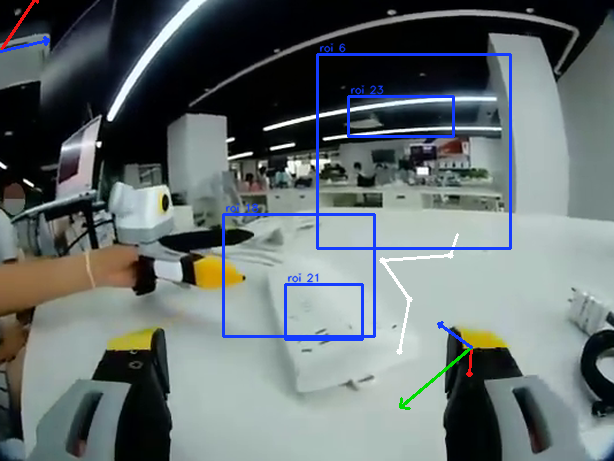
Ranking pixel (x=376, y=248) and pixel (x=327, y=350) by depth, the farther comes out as pixel (x=376, y=248).
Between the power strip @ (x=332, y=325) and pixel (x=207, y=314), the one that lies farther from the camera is pixel (x=207, y=314).
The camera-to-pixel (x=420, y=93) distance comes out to 373.2 cm.
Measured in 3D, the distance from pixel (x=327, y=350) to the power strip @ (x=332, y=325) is 2.8 cm.
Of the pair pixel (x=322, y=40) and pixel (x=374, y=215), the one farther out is pixel (x=322, y=40).
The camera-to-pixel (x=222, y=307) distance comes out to 28.4 cm.
